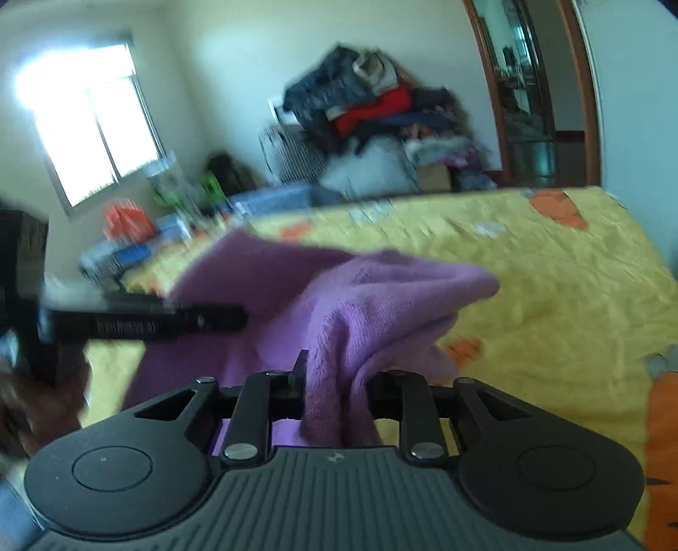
point (366, 27) z-depth ... 178 cm.
point (198, 62) z-depth ... 236 cm.
point (298, 107) z-depth ... 196 cm.
point (276, 74) z-depth ... 225 cm.
point (423, 151) z-depth ... 184 cm.
point (398, 133) z-depth ... 186 cm.
dist point (276, 74) to point (187, 140) ... 111 cm.
point (187, 140) z distance from camera ... 265 cm.
